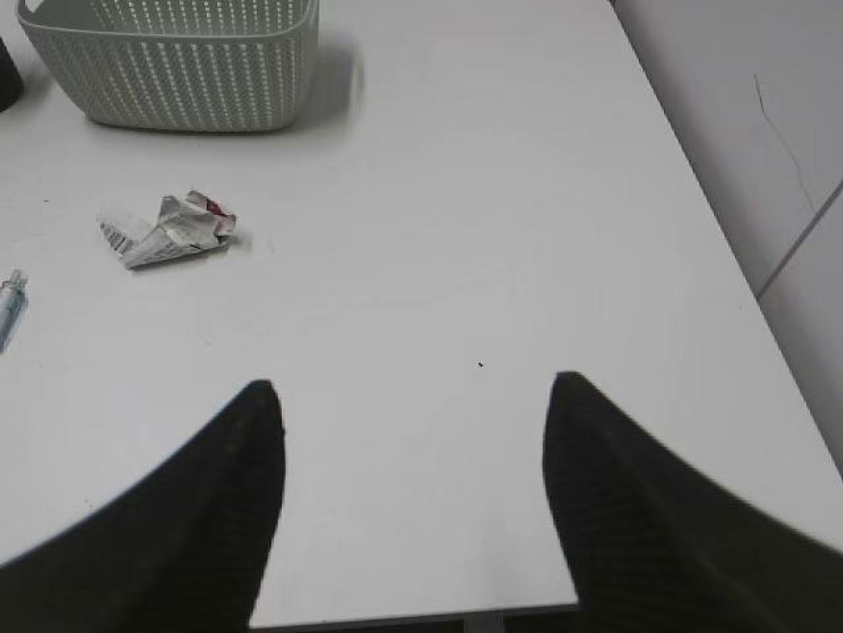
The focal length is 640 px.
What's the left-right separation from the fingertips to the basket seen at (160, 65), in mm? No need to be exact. Left by 171 mm
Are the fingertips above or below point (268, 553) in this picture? Above
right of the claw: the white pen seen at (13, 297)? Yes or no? No
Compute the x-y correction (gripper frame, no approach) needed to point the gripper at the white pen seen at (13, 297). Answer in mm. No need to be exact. Left by 243 mm and down by 95 mm
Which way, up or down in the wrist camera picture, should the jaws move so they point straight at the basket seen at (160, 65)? Up
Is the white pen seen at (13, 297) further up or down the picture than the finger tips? Up
